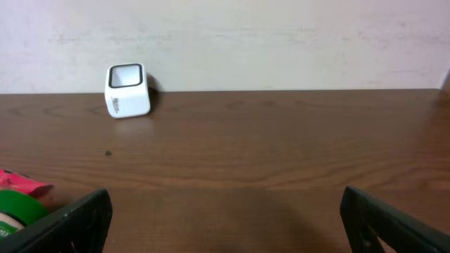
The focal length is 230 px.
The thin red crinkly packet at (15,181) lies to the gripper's left.
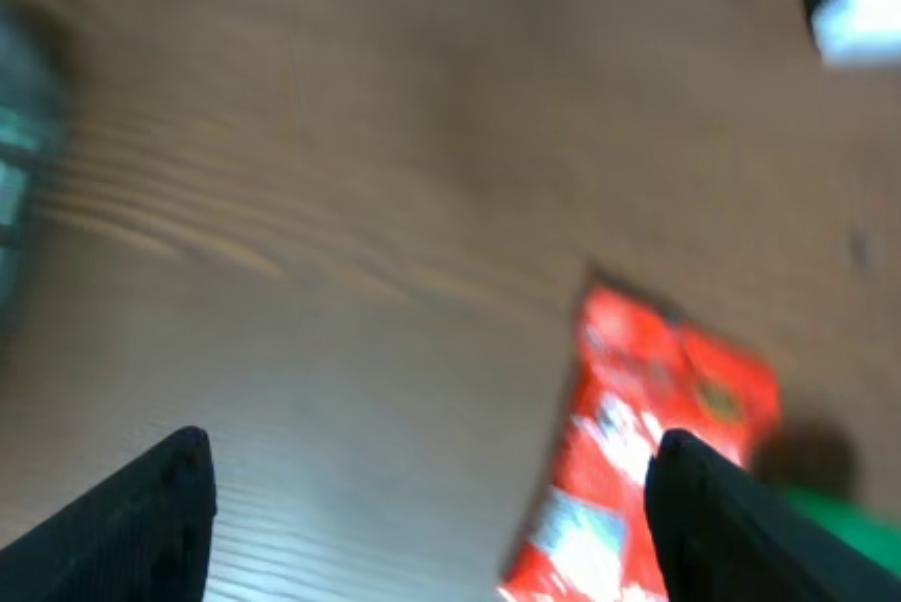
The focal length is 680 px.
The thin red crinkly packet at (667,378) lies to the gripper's right.
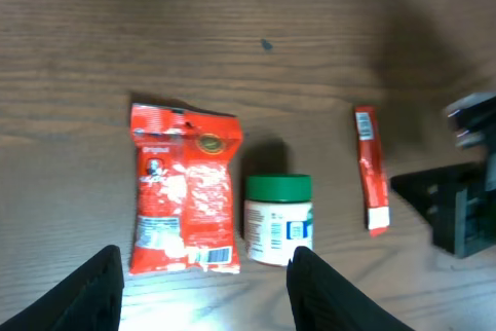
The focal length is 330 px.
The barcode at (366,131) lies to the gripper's right.
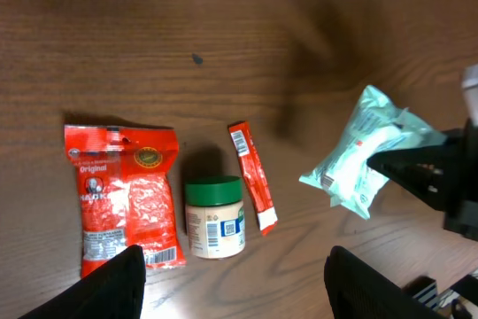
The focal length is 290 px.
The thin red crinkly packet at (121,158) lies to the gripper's left.
